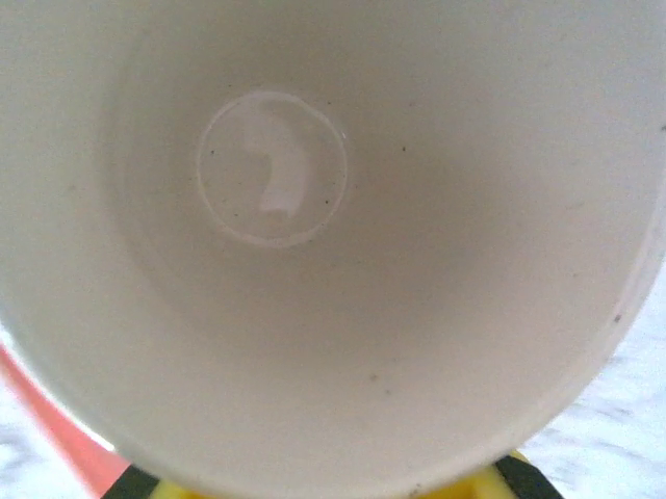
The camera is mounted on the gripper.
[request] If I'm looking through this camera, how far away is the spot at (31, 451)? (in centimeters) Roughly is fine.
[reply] 33 cm.
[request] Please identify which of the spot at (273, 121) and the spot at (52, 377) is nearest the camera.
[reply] The spot at (52, 377).
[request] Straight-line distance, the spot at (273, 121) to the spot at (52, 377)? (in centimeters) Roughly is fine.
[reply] 11 cm.
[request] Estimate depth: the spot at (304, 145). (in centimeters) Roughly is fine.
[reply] 13 cm.
